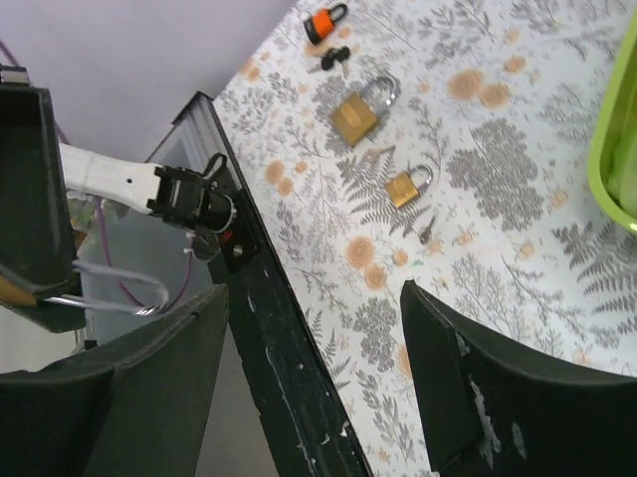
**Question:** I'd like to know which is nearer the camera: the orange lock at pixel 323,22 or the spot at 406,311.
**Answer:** the spot at 406,311

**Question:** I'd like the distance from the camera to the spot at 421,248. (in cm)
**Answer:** about 45.0 centimeters

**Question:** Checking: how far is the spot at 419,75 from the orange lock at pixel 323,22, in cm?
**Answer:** about 20.3 centimeters

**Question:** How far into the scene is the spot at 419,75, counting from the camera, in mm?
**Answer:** about 503 millimeters

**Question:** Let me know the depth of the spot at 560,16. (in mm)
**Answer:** about 414 millimeters

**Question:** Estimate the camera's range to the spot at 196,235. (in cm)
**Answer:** about 70.9 centimeters

